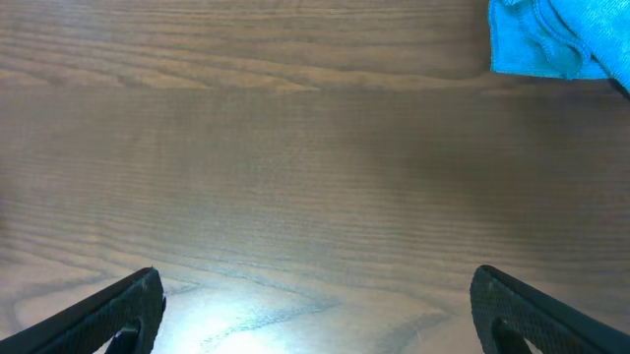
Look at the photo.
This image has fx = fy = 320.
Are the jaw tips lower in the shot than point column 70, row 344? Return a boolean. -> False.
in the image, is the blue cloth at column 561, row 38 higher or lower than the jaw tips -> Higher.
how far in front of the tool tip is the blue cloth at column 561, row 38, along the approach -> Approx. 201 mm.
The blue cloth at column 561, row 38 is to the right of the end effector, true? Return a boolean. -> true
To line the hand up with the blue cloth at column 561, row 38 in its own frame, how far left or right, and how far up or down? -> 195 mm to the right, then 66 mm up.
